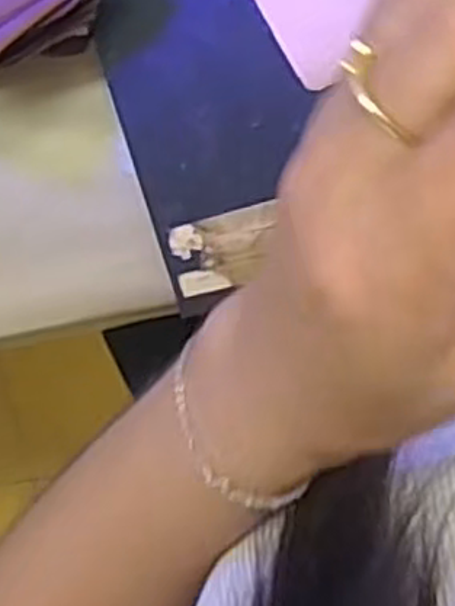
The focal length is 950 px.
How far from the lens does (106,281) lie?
0.435m

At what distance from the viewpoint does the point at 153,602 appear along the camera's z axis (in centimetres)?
32.8

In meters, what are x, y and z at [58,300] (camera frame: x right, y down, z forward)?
(-0.078, -0.002, 0.446)

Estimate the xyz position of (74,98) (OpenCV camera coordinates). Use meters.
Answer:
(-0.070, -0.094, 0.428)

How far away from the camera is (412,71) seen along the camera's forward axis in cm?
15.7

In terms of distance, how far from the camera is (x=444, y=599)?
0.792ft

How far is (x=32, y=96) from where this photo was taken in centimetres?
42.6

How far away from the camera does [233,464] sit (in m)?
0.256

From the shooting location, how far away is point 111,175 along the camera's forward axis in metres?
0.425

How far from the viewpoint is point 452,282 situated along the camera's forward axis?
6.48 inches

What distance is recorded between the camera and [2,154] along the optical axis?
422mm
